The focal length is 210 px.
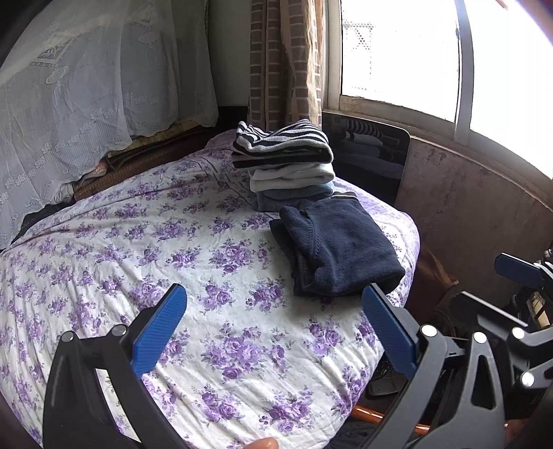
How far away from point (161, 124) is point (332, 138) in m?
0.694

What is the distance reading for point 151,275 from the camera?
1.037ft

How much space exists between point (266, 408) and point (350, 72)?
1068 mm

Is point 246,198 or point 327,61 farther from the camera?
point 327,61

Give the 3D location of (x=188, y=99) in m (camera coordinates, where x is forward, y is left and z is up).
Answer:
(0.775, 0.382, 0.574)

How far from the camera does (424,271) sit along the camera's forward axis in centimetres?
58.6

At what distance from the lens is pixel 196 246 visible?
0.376 metres

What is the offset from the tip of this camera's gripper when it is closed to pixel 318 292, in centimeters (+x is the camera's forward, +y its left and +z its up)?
(12.7, -5.6, -4.6)

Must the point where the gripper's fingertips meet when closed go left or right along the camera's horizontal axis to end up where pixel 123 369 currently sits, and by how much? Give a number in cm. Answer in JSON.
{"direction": "left", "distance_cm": 4.9}

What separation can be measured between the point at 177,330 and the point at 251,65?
30.61 inches

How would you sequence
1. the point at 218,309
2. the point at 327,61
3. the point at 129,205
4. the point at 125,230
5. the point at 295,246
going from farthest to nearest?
the point at 327,61 → the point at 129,205 → the point at 125,230 → the point at 295,246 → the point at 218,309

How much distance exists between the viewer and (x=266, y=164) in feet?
1.366

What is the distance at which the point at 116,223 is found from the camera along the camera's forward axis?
1.414 feet

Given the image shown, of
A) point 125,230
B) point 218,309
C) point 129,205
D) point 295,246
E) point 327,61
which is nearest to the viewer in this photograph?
point 218,309

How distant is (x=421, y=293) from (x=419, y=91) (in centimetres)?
78.2

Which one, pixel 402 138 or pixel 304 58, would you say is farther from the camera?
pixel 402 138

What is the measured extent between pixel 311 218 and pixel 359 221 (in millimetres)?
84

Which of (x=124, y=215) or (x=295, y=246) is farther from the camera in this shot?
(x=124, y=215)

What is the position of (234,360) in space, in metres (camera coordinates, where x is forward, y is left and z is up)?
(0.220, 0.048, -0.162)

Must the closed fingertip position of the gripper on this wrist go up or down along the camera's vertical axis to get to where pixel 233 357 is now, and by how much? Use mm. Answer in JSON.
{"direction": "down", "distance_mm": 125}

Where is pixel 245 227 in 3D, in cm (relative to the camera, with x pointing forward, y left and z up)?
(42.2, 5.6, 0.1)

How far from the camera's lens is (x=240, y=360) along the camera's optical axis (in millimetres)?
222

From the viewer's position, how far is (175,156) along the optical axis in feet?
2.612

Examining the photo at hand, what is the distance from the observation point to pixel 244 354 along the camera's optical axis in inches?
8.97

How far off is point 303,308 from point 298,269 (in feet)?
0.182

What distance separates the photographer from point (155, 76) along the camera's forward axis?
0.583 metres

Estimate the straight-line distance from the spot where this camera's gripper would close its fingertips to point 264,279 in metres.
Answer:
0.195
